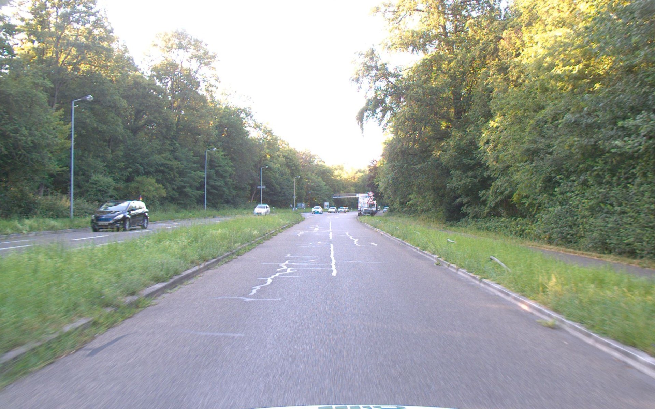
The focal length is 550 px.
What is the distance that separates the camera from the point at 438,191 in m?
47.7

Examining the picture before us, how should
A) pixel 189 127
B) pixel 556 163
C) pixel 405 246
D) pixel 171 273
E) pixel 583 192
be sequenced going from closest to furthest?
1. pixel 171 273
2. pixel 583 192
3. pixel 556 163
4. pixel 405 246
5. pixel 189 127

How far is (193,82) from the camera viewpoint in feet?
229

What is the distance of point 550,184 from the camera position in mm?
20246

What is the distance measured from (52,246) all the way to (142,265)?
1.74 meters

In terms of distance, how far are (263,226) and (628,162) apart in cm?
1714

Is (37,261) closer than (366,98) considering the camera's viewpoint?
Yes

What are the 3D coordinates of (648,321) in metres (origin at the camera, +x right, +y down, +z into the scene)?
(3.45, 1.26, 6.03)

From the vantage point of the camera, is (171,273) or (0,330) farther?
(171,273)

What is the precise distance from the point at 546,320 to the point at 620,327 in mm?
1323

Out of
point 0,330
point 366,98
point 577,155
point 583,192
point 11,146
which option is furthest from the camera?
point 366,98

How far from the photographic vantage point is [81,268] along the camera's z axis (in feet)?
29.4

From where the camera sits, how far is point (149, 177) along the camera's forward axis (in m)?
57.4

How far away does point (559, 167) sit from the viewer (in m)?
19.5

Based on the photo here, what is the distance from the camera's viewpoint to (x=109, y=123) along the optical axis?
50408mm

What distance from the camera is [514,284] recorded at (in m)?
9.91

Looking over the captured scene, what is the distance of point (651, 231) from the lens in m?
14.3

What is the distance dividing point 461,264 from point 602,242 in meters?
6.28

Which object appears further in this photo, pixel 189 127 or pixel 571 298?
pixel 189 127

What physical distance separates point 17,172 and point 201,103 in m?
42.3

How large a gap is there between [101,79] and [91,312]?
4336 cm

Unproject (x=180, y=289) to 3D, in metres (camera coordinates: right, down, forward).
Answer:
(-2.72, 1.50, 9.80)

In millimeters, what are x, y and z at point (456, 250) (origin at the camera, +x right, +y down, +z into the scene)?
(3262, 1230, 14463)
